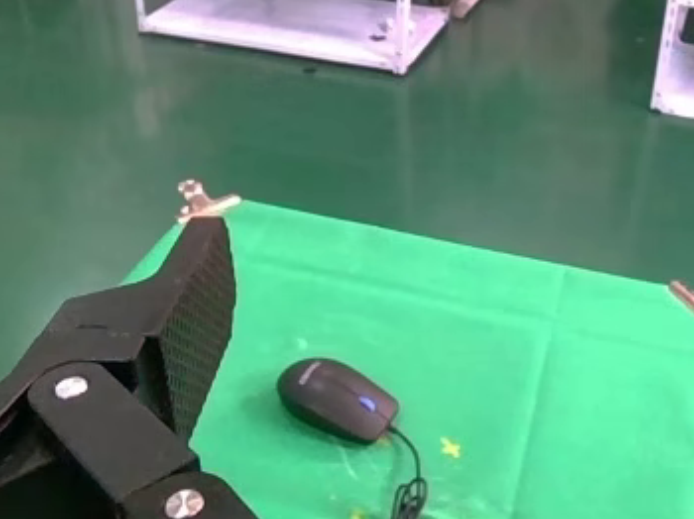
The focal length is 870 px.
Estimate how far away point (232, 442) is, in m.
0.694
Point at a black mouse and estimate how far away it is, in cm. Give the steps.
Position in the image: (330, 395)
Opposite edges: (284, 373), (389, 425)
Size in the image = √((389 − 284)² + (425 − 373)²) = 117 px
Physical size ≈ 9.7 cm
Depth = focal length × physical size ÷ size in the image = 870 × 9.7 ÷ 117 = 72.1 cm
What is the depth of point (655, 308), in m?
0.866
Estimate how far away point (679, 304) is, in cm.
87.5
